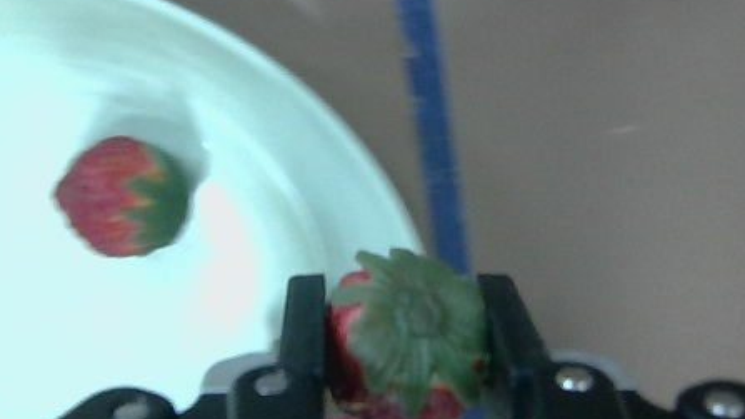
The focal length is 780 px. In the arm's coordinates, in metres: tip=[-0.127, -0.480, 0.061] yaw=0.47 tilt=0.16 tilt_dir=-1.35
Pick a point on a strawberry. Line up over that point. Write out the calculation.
Strawberry: pixel (124, 192)
Spot straight below the gripper: (403, 321)
Gap right in the picture ≈ -0.069 m
Gap up in the picture ≈ 0.010 m
Picture right, in the arm's axes = (cos(yaw), sin(yaw)) = (cos(0.47), sin(0.47)) = (0.892, 0.453)
Picture up, in the arm's axes = (-sin(yaw), cos(yaw)) = (-0.453, 0.892)
Move = gap right · picture right + gap up · picture up = -0.069 · (0.892, 0.453) + 0.010 · (-0.453, 0.892) = (-0.066, -0.022) m
Goal = tip + move = (-0.127, -0.480) + (-0.066, -0.022) = (-0.193, -0.502) m
Length of the move = √((-0.066)² + (-0.022)²) = 0.070 m
Lined up already (within 0.02 m)? 0.070 ≥ 0.02, so no
